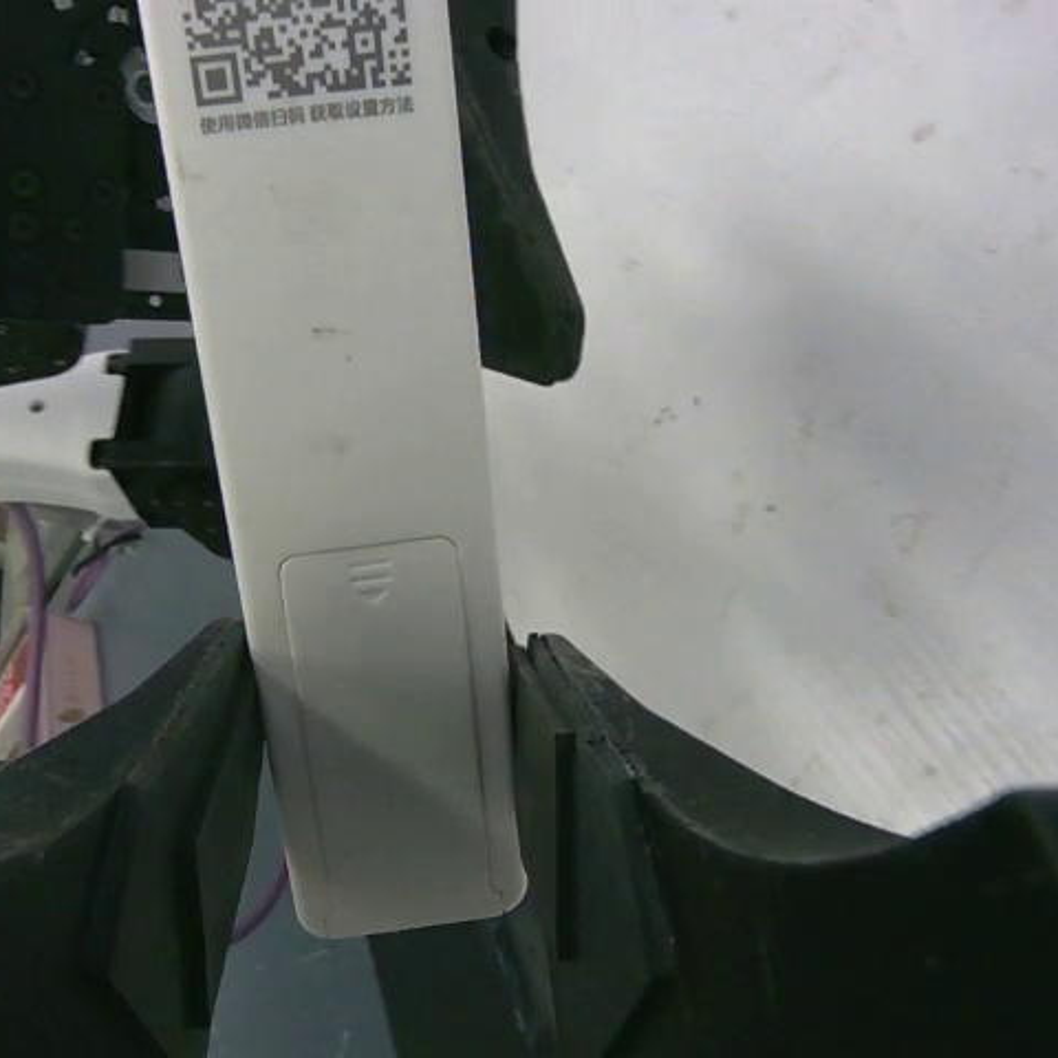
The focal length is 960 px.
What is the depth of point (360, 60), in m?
0.110
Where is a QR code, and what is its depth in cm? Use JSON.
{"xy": [296, 47], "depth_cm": 10.9}
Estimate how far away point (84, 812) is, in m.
0.077
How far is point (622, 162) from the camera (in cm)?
45.2
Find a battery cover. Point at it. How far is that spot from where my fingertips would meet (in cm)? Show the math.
Where the fingertips would meet: at (387, 645), depth ≈ 14.9 cm
Battery cover: at (397, 706), depth ≈ 13.3 cm
Forward = object depth - fingertip depth = 13.3 - 14.9 = -1.6 cm
Right of the fingertips ≈ 0.2 cm
Down from the fingertips ≈ 0.7 cm
Distance = √(forward² + right² + down²) = √((-1.6)² + 0.2² + 0.7²) = 1.8 cm
